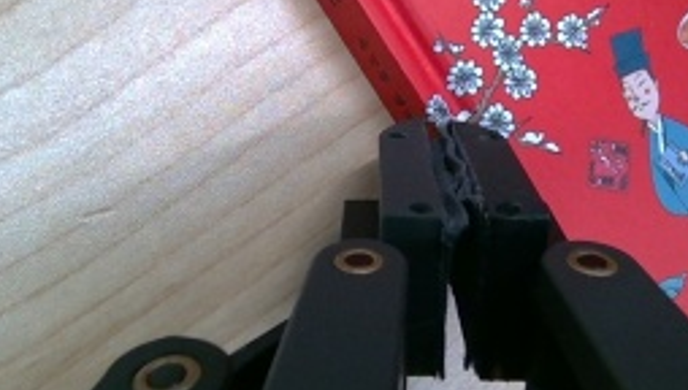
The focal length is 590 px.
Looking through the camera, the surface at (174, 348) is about 62 mm away.
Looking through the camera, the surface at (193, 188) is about 96 mm away.
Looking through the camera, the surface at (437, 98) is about 92 mm away.
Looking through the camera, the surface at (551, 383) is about 69 mm away.
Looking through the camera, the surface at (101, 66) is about 93 mm away.
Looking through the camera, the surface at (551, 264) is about 67 mm away.
